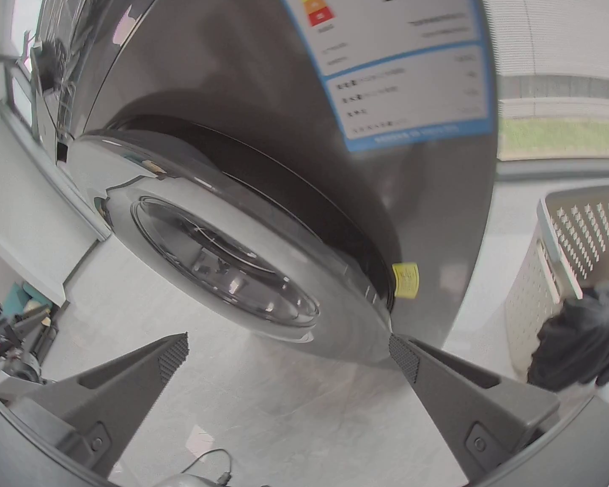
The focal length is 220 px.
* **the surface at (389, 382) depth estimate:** 501 millimeters.
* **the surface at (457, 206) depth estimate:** 103 millimeters.
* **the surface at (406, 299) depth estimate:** 195 millimeters.
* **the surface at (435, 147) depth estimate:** 84 millimeters.
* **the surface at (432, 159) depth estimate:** 89 millimeters.
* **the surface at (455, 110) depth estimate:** 68 millimeters.
